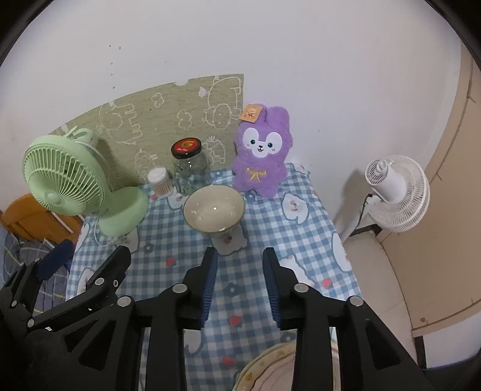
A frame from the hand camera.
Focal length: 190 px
Seen from behind a backlit sign showing this photo, does the white fan seen at <396, 178> appear to the left or right of the purple plush seen at <264, 141>? Return JSON. -> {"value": "left"}
Suppose a toss meant for the purple plush seen at <264, 141> hit the white fan seen at <396, 178> instead. Did it go wide to the left or right of the target, as seen by the camera? Return JSON. -> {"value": "right"}
